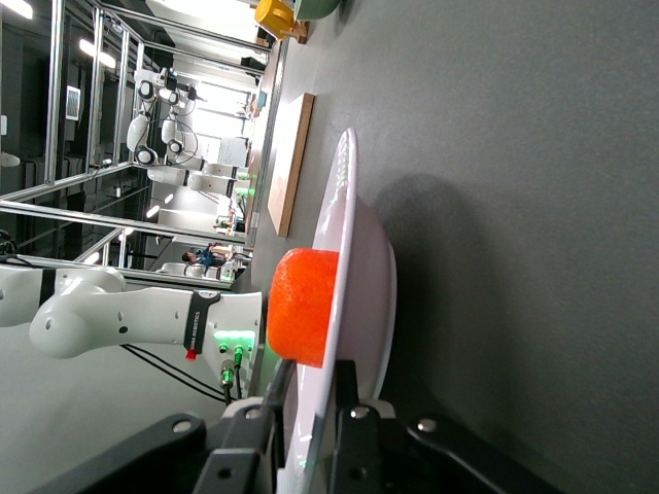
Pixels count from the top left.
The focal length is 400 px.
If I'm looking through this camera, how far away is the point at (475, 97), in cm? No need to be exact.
18 cm.
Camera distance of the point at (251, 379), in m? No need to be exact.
0.79 m.
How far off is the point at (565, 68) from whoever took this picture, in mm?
129 mm.
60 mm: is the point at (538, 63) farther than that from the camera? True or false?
True.
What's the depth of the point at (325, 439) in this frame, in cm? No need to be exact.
14 cm.
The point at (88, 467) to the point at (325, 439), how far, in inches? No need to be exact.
3 in.
